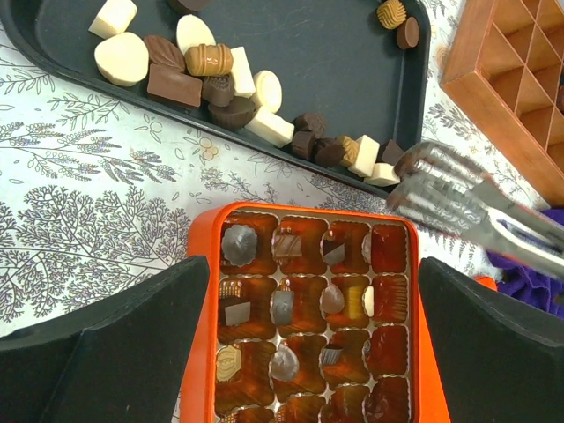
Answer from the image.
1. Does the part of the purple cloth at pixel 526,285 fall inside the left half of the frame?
no
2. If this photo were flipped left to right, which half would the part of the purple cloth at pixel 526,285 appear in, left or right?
left
